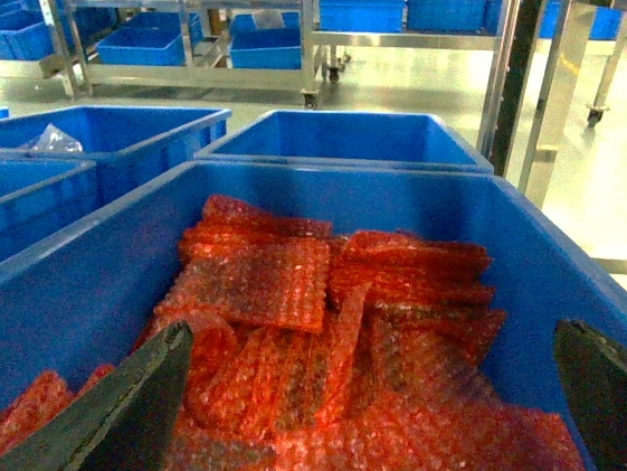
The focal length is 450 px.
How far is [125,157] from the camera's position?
0.550 meters

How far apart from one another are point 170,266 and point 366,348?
0.199 meters

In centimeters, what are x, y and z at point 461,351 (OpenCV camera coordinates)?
(12.2, 9.6, 36.5)

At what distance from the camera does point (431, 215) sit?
0.500m

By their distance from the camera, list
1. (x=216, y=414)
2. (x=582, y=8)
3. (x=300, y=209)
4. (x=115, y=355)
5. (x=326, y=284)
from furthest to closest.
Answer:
1. (x=582, y=8)
2. (x=300, y=209)
3. (x=326, y=284)
4. (x=115, y=355)
5. (x=216, y=414)

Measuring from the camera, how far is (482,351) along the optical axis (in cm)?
37.1

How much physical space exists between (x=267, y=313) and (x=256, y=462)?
0.430 feet

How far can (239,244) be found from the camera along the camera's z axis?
44.5cm

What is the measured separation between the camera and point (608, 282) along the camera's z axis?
0.251 metres

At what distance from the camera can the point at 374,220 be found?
1.672 ft

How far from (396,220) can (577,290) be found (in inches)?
10.21

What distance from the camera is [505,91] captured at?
2.298 feet

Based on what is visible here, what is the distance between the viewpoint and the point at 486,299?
388mm

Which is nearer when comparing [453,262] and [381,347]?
[381,347]

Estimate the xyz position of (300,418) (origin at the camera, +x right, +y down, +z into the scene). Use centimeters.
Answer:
(-0.8, 10.8, 26.3)

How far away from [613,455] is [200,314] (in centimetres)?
28.2

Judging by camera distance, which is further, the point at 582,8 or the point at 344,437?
the point at 582,8

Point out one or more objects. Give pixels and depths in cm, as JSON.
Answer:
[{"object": "red plastic bags", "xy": [333, 342], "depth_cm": 32.5}]
